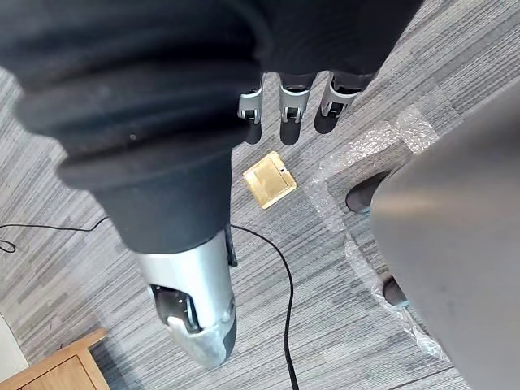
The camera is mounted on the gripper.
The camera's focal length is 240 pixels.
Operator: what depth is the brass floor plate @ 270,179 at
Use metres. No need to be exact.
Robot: 0.64
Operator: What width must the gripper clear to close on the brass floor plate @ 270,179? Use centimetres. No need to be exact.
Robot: 11
